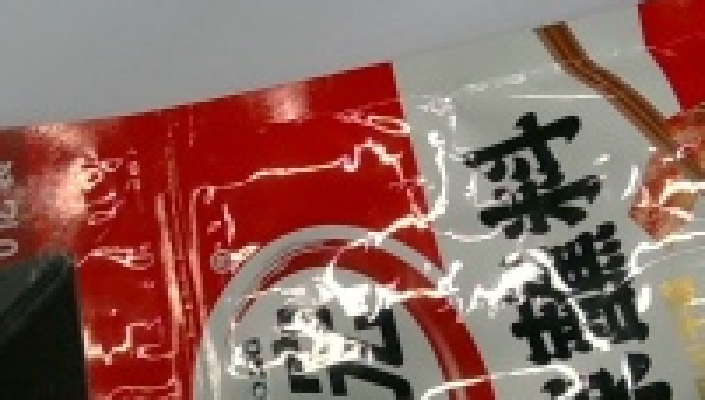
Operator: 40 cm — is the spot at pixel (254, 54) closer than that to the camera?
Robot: yes
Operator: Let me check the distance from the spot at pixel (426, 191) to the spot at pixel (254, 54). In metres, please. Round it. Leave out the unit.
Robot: 0.06
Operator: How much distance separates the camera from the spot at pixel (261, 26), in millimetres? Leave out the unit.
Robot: 203
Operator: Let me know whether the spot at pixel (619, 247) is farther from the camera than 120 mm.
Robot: yes
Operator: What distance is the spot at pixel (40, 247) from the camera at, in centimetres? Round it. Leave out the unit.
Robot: 17
